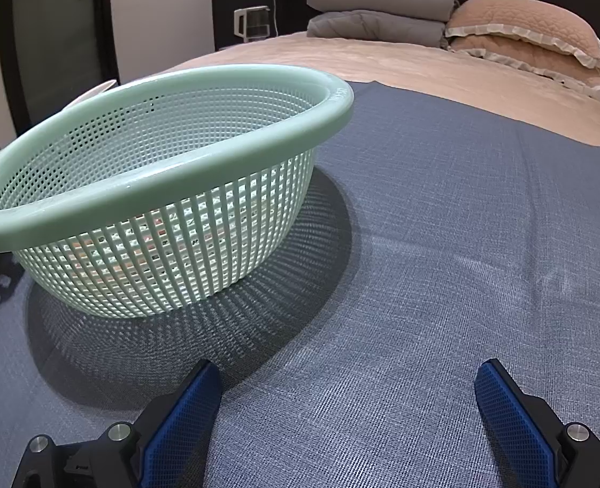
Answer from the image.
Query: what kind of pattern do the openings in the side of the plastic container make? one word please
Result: grid
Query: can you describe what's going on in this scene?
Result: a mint green plastic basket with lots of holes sits on a blue-grey cloth, with the two gripper fingers at the bottom of the view. behind it is what looks like a bed with a peach cover and some grey and peach bedding stacked at the far end.
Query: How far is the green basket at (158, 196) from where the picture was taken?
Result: 74 millimetres
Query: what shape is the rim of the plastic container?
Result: a rounded oval
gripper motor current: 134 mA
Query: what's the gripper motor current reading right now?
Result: 134 mA
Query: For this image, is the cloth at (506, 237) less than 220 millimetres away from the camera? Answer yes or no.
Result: Yes
